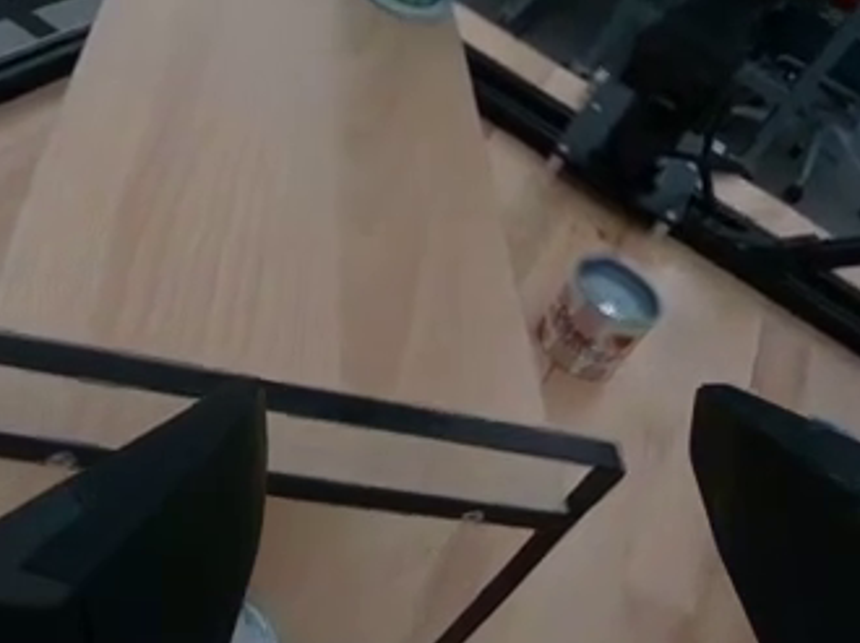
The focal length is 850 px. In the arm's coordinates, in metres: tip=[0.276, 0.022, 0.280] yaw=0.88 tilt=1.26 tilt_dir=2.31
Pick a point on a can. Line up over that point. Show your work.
Can: pixel (600, 316)
Spot straight below the gripper: below the image
Gap right in the image: about 0.207 m
Gap up in the image: about 0.333 m
Image right, in the arm's axes = (cos(yaw), sin(yaw)) = (cos(0.88), sin(0.88)) = (0.637, 0.771)
Image up, in the arm's axes = (-sin(yaw), cos(yaw)) = (-0.771, 0.637)
Move = gap right * image right + gap up * image up = 0.207 * (0.637, 0.771) + 0.333 * (-0.771, 0.637) = (-0.125, 0.372) m
Target = tip + move = (0.276, 0.022) + (-0.125, 0.372) = (0.151, 0.394) m
Distance to move = sqrt((-0.125)^2 + 0.372^2) = 0.392 m
Lined up before the move (within 0.02 m)? 0.392 >= 0.02, so no
